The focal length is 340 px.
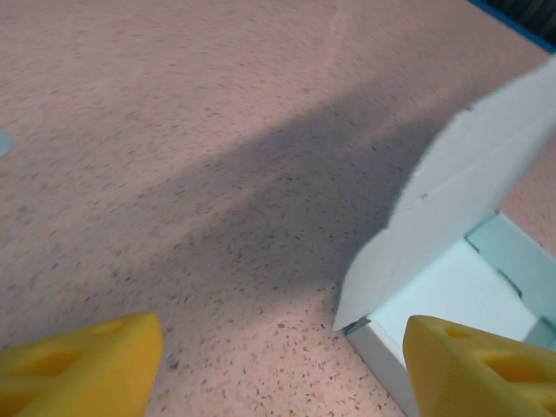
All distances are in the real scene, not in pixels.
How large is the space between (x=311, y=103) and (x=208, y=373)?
0.265 m

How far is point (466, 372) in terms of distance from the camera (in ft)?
0.209

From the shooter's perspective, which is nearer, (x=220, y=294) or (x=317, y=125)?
(x=220, y=294)

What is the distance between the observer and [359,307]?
0.192 meters

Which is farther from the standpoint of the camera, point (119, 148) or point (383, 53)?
point (383, 53)

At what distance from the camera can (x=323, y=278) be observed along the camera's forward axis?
253mm

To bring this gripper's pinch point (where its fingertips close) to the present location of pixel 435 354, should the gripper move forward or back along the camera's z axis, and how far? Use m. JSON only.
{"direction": "back", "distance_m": 0.017}

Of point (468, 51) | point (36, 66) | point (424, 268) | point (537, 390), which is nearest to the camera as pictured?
point (537, 390)

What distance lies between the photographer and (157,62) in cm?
34.0

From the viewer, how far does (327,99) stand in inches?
14.10

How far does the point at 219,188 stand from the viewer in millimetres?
277

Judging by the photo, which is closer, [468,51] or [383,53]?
[383,53]

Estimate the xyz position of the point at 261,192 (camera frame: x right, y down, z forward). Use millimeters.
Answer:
(-14, -13, 283)

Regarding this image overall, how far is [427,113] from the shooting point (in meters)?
0.376

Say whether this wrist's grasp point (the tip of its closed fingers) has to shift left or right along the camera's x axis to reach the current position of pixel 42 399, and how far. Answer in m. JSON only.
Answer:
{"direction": "left", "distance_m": 0.039}

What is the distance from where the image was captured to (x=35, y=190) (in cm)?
24.8

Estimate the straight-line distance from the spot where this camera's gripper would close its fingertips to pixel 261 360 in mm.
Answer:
139

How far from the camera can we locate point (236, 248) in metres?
0.253

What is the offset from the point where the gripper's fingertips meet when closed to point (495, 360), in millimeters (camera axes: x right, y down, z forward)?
(44, -3, -24)

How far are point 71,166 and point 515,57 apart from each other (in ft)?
1.884

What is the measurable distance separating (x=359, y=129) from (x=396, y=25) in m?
0.227

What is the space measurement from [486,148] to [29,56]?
384 millimetres

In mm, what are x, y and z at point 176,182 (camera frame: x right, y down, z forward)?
(-82, -20, 273)

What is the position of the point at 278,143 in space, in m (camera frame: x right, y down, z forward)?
(0.000, -0.059, 0.313)

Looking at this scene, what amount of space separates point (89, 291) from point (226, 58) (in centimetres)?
26.7

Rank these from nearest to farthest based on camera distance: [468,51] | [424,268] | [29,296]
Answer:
[29,296]
[424,268]
[468,51]

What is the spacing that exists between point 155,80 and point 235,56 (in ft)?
0.303
